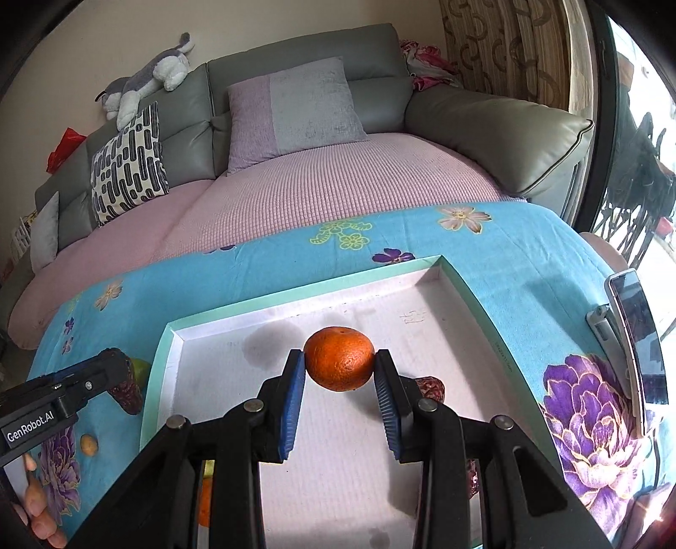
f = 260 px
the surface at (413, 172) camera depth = 436 mm
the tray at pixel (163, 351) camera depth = 213 mm
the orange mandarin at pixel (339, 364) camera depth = 114 mm
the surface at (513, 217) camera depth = 312 mm
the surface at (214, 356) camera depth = 229 mm
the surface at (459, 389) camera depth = 171 mm
